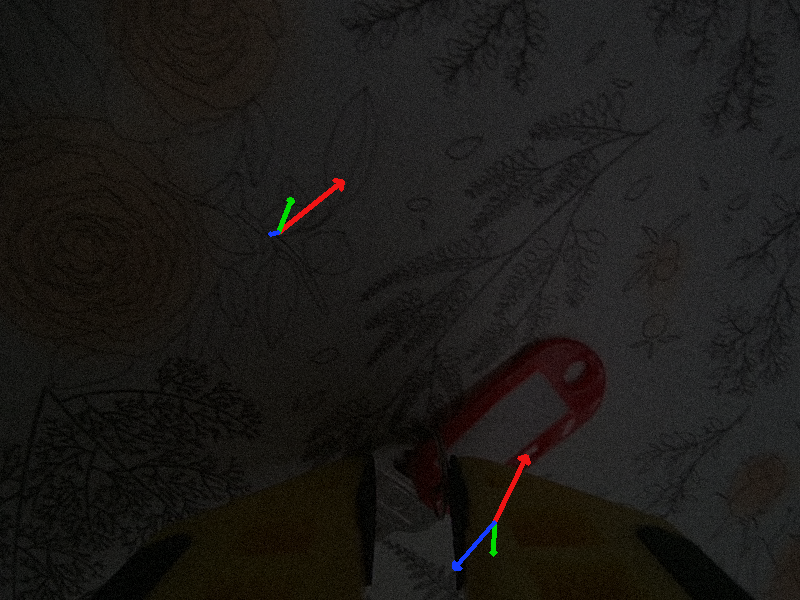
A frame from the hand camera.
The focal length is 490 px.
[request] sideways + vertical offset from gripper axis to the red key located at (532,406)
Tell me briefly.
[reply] 2.6 centimetres to the right and 0.4 centimetres up.
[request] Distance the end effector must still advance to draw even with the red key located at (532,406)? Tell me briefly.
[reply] Roughly 1.7 centimetres ahead of the tips.
